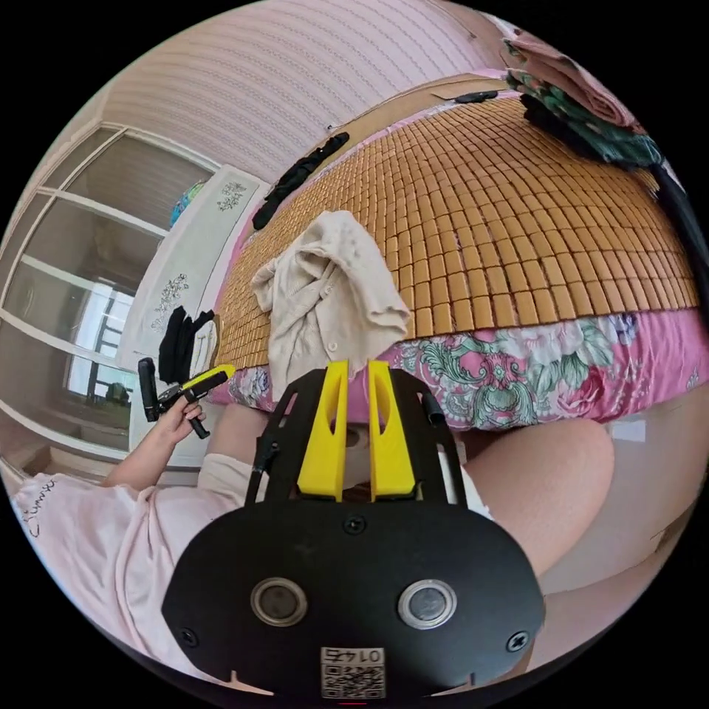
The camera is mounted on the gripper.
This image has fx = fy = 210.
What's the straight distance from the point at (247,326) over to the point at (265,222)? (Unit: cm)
roughly 67.8 centimeters
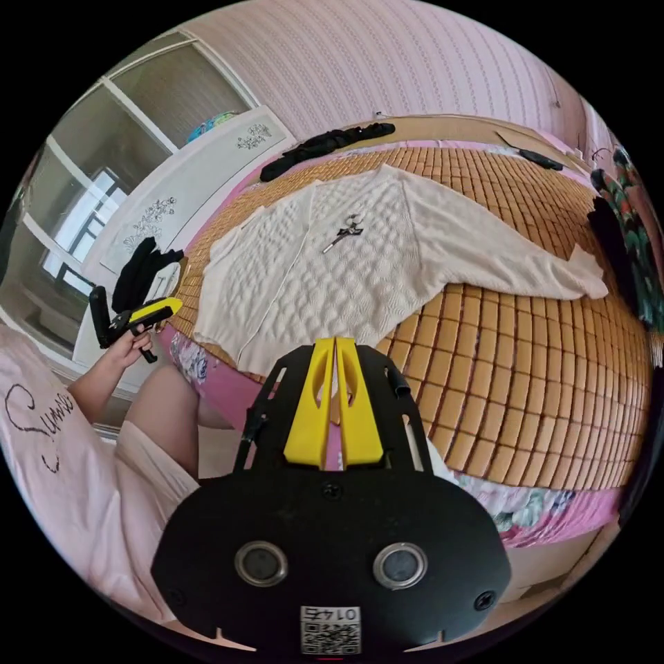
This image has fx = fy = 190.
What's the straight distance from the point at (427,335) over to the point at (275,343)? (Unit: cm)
roughly 19.4 centimeters
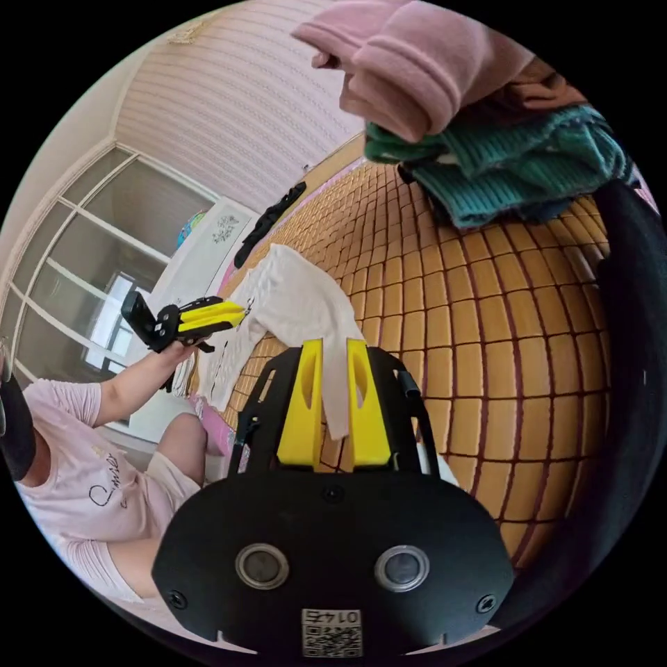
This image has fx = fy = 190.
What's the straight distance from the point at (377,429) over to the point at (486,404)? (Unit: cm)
roughly 8.8 centimeters
